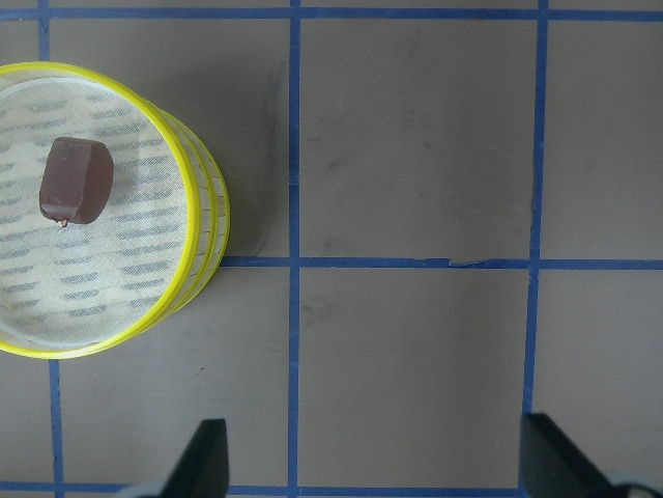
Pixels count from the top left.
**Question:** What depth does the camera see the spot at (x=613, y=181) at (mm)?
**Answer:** 465 millimeters

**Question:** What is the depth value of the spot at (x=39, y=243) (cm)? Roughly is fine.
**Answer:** 39 centimeters

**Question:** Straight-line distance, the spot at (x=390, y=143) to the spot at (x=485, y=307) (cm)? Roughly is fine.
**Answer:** 19 centimeters

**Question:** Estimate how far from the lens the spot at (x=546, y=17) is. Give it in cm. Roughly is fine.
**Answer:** 45 centimeters

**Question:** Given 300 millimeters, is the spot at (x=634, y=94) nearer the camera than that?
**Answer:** no

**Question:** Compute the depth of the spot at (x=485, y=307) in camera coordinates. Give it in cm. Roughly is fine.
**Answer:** 48 centimeters

